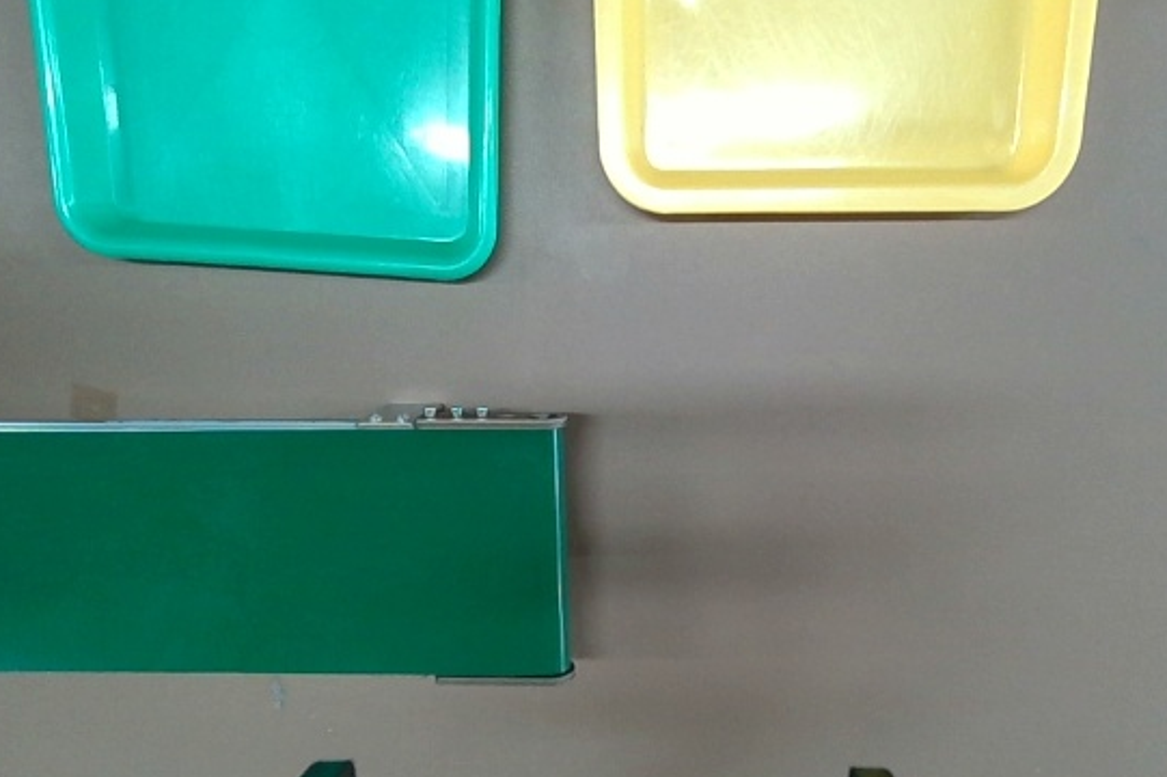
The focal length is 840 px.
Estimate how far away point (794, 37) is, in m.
0.466
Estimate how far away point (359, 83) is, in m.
0.475
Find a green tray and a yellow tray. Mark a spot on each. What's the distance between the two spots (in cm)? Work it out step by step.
Green tray: at (275, 117), depth: about 48.1 cm
Yellow tray: at (846, 83), depth: about 47.2 cm
Offset across the image: about 33.0 cm
Depth offset = 48.1 - 47.2 = 0.9 cm
Total distance = sqrt(offset across the image^2 + depth offset^2) = sqrt(33.0^2 + 0.9^2) = 33.0 cm
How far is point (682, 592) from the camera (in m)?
0.555
